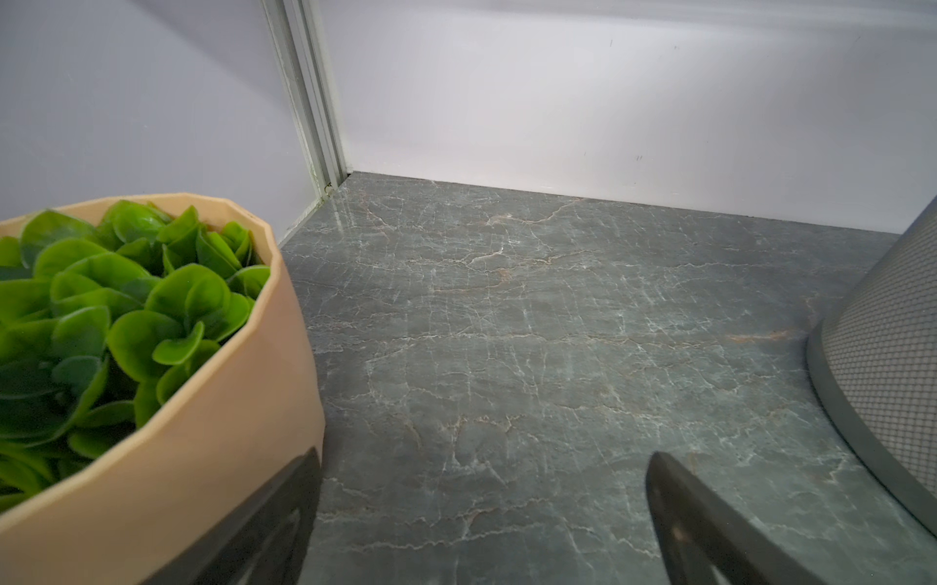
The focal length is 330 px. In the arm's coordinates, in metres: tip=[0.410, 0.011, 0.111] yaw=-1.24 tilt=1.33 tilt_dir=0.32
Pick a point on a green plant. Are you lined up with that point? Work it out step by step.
Green plant: pixel (184, 310)
Spot straight below the gripper: (464, 568)
Gap right in the picture ≈ -0.100 m
Gap up in the picture ≈ 0.045 m
Picture right, in the arm's axes = (cos(yaw), sin(yaw)) = (cos(-1.24), sin(-1.24)) = (0.325, -0.946)
Picture up, in the arm's axes = (-sin(yaw), cos(yaw)) = (0.946, 0.325)
Move = gap right × picture right + gap up × picture up = -0.100 × (0.325, -0.946) + 0.045 × (0.946, 0.325) = (0.010, 0.109) m
Goal = tip + move = (0.410, 0.011) + (0.010, 0.109) = (0.420, 0.120) m
Length of the move = √(0.010² + 0.109²) = 0.109 m
Lined up (within 0.02 m)? 0.109 ≥ 0.02, so no
